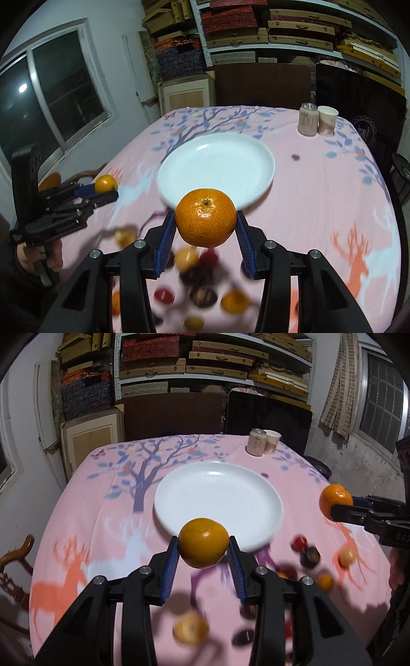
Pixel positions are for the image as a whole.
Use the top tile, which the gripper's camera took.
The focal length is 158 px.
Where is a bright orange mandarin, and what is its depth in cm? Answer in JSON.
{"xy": [205, 220], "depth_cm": 10.2}
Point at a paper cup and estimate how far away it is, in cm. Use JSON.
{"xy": [327, 121], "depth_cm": 35.0}
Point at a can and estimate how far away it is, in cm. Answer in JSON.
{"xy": [307, 119], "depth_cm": 37.3}
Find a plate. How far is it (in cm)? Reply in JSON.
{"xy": [218, 167], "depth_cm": 37.4}
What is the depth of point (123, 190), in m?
0.380
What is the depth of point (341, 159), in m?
0.302
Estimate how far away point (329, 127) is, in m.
0.360
